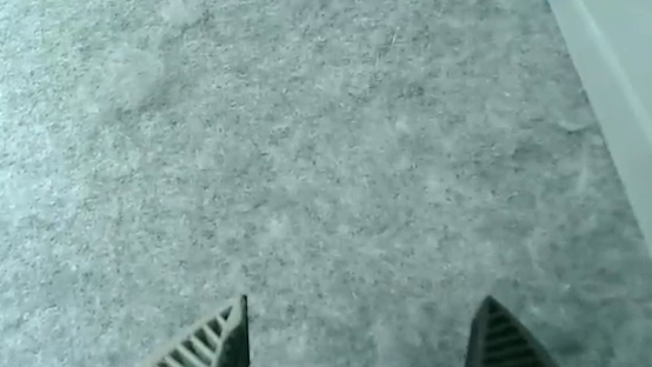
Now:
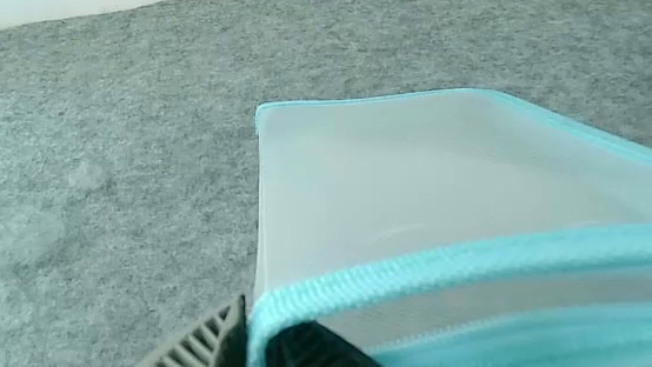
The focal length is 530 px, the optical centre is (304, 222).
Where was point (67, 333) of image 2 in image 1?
[177, 179]
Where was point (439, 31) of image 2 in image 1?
out of view
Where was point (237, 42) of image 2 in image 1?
out of view
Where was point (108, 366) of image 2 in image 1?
[222, 211]
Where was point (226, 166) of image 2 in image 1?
out of view
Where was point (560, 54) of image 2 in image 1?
out of view
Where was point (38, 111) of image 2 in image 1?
out of view
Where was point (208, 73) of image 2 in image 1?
out of view
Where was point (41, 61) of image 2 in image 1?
out of view
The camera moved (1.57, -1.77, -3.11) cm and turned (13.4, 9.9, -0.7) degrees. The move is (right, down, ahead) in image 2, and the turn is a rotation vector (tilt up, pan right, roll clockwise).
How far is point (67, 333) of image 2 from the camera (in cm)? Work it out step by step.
Same point in image 1: (177, 179)
Lens distortion: small
Without the rotation = (177, 179) rotated by (-13.4, -9.9, 0.7) degrees = (73, 303)
Disparity in y = 303 - 333 = -30 px
Pixels from centre = 303 - 222 = 81 px
Depth = (focal length * move down - pixels from centre * move ahead) / disparity = (530 * (-1.77) - 81 * (-3.11)) / (-30) = (-938.1 - (-251.91)) / (-30) = -686.19 / (-30) = 22.9 cm
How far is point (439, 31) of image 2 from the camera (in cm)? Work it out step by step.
Same point in image 1: out of view, so can't triangulate
Depth ≈ 35.2 cm
